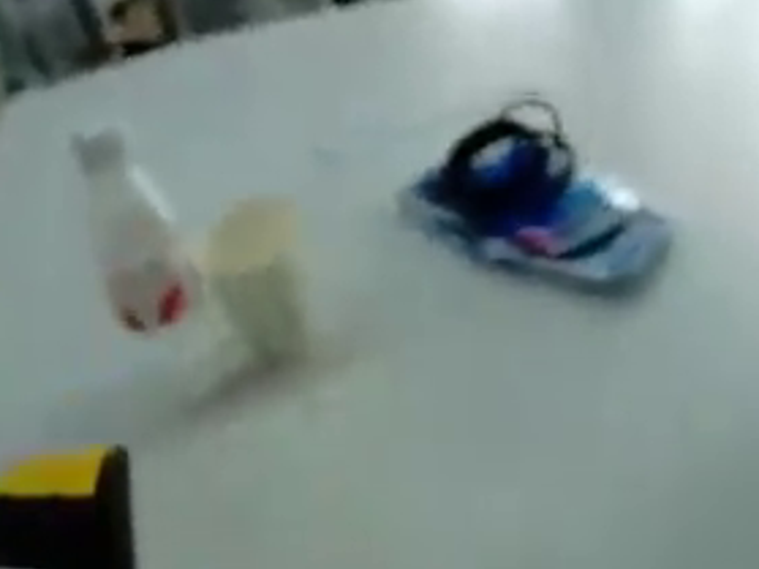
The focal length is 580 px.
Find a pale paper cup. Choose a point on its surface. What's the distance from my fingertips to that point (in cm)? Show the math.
Where the fingertips would meet: at (445, 436), depth ≈ 12.4 cm
Pale paper cup: at (265, 314), depth ≈ 31.8 cm
Forward = object depth − fingertip depth = 31.8 − 12.4 = 19.4 cm
Right of the fingertips ≈ -10.8 cm
Down from the fingertips ≈ 0.8 cm
Distance = √(forward² + right² + down²) = √(19.4² + (-10.8)² + 0.8²) = 22.2 cm
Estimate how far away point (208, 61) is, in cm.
87.8
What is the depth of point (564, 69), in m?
0.78
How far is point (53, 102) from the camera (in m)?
0.79
